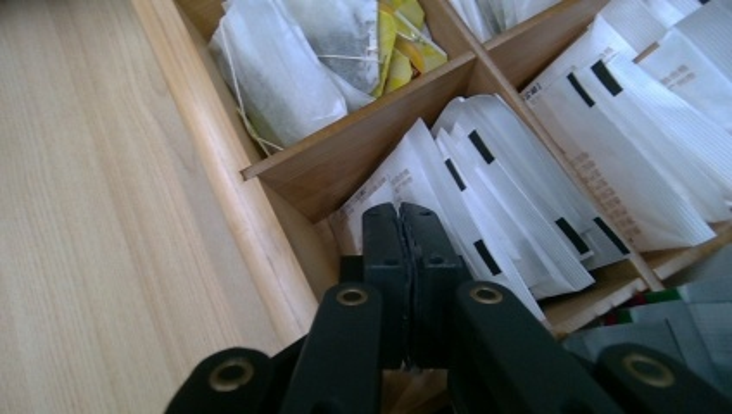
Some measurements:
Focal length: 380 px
<question>What's the camera depth reading for the surface at 508,111 in cm? Tell me briefly.</question>
<answer>That's 9.6 cm.</answer>
<question>If I'm looking through this camera, how far away is the surface at 211,175 in cm? Tell me briefly.</question>
<answer>10.0 cm, roughly.</answer>
<question>I'd like the distance from the camera to the surface at 434,176. [cm] Tell me briefly.</question>
<answer>It's roughly 10.7 cm from the lens.</answer>
<question>Is distance camera to the surface at 487,254 smaller than 17 cm? Return a boolean.</question>
<answer>true</answer>
<question>the depth at the surface at 394,114 in cm? Tell me briefly.</question>
<answer>About 10.5 cm from the camera.</answer>
<question>please estimate depth for the surface at 579,119
[cm] Tell me briefly.</question>
<answer>It's 9.5 cm away.</answer>
<question>How far do you reckon the surface at 211,175 is from the surface at 508,111 in cm? Tell me briefly.</question>
<answer>Around 7.9 cm, point to point.</answer>
